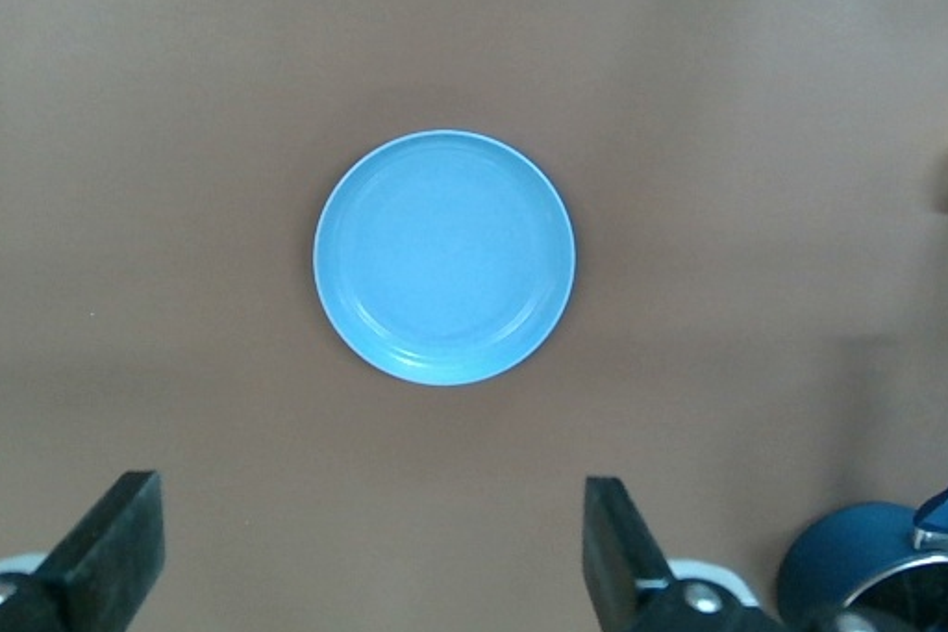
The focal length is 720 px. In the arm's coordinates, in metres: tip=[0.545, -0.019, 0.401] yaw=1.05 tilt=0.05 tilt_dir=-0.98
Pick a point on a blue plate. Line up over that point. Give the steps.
Blue plate: pixel (445, 238)
Where the gripper would land: (419, 226)
Gap right in the image: about 0.020 m
Gap up in the image: about -0.009 m
Image right, in the arm's axes = (cos(yaw), sin(yaw)) = (cos(1.05), sin(1.05)) = (0.498, 0.867)
Image up, in the arm's axes = (-sin(yaw), cos(yaw)) = (-0.867, 0.498)
Move = gap right * image right + gap up * image up = 0.020 * (0.498, 0.867) + (-0.009) * (-0.867, 0.498) = (0.018, 0.013) m
Goal = tip + move = (0.545, -0.019) + (0.018, 0.013) = (0.563, -0.006) m
Length of the move = sqrt(0.018^2 + 0.013^2) = 0.022 m
Lined up before moving (within 0.02 m)? 0.022 >= 0.02, so no
